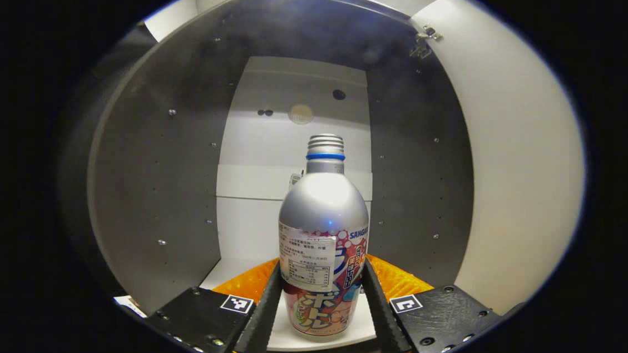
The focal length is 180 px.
How far off is the point at (333, 80) from the point at (389, 302) in millimetres? A rough figure will do. Digits only.
Answer: 486
Tell me the distance from the viewpoint to the point at (252, 182). Measure in millimetres. A rough figure will do. Digits only.
Answer: 344
Estimate how far from the lens the point at (219, 172) is. Measure in millimetres. A rough figure will do. Digits only.
Answer: 332
is the point at (438, 211) closer than 400 mm to the camera
True or false?
Answer: True.
Please verify whether the lens is less than 200 mm from the point at (389, 302). True or false?
Answer: True.
Tell me: the point at (228, 255) or the point at (333, 80), which is nearer the camera?
Answer: point at (228, 255)
